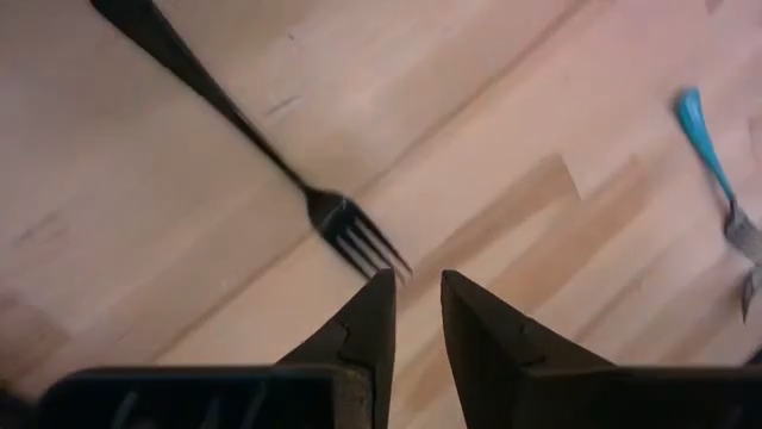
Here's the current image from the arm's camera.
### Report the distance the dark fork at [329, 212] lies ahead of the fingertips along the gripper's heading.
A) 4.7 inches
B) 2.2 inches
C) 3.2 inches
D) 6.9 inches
C

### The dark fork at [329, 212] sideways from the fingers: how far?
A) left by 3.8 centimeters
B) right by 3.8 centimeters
A

